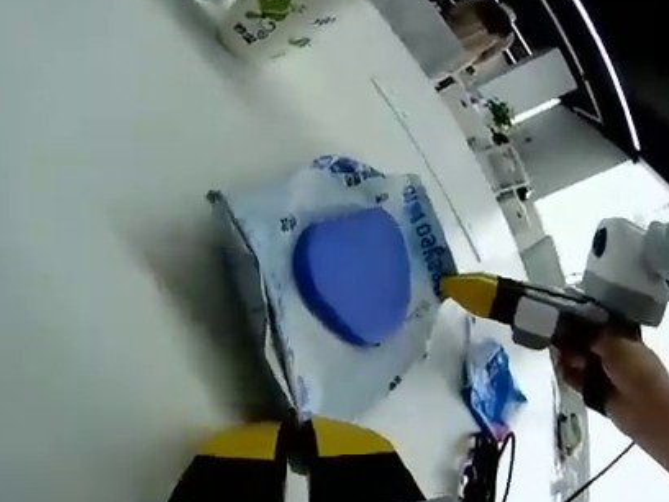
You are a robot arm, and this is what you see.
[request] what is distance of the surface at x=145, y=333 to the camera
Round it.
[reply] I'd estimate 4 inches.
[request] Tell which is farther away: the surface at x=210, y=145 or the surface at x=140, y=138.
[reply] Probably the surface at x=210, y=145.
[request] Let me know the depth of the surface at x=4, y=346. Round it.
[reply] 2 inches or so.
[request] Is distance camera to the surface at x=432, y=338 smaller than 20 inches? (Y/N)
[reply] Y
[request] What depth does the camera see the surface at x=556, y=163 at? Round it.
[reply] Somewhere near 167 inches.
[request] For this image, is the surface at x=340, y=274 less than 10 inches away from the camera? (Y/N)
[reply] Y
